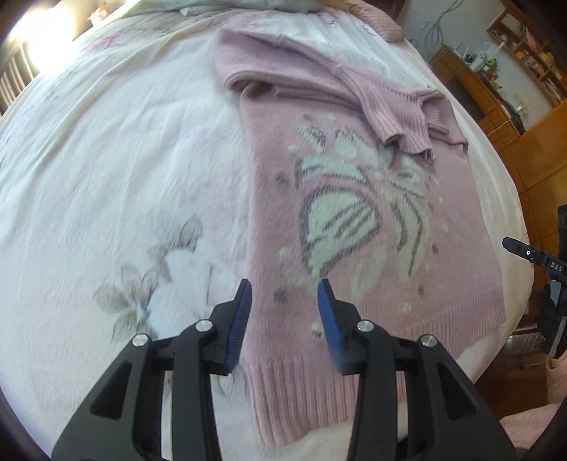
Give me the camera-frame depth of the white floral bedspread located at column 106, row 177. The depth is 0.149 m.
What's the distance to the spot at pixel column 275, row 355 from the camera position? About 0.141 m.
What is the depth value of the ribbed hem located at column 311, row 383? Approximately 0.139 m.
